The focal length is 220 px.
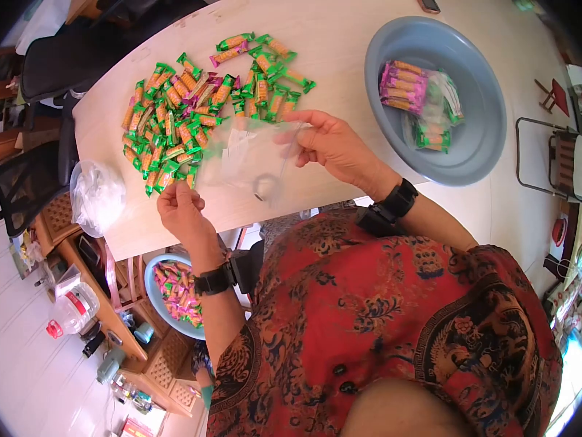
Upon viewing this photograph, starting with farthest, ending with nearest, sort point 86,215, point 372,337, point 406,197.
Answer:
point 86,215, point 406,197, point 372,337

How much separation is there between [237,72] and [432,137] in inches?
17.18

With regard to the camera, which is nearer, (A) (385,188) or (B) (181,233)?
(A) (385,188)

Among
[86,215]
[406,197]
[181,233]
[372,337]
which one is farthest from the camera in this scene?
[86,215]

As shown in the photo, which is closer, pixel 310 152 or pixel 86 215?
pixel 310 152

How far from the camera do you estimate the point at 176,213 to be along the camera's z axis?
30.2 cm

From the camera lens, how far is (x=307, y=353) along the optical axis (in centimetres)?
16.4

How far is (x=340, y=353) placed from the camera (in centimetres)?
16.5

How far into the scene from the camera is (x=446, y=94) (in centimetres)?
32.7

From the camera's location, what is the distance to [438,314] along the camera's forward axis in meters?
0.16

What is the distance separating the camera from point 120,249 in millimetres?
549

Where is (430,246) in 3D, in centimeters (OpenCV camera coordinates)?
(15.5, 2.8, 21.1)

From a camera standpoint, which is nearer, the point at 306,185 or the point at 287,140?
the point at 287,140

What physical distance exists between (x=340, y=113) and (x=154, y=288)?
100.2cm

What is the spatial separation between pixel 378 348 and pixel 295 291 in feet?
0.37

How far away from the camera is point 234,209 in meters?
0.50

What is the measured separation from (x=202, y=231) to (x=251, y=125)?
0.17 meters

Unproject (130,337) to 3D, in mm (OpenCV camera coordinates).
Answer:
(-1017, 740, 984)

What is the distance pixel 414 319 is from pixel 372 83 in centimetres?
34.5

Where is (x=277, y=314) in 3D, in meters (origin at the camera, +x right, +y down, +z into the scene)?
(-0.015, 0.106, 0.231)

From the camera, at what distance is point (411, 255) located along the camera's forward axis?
0.21m

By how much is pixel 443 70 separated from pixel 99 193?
91.0cm

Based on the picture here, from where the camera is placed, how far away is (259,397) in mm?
164
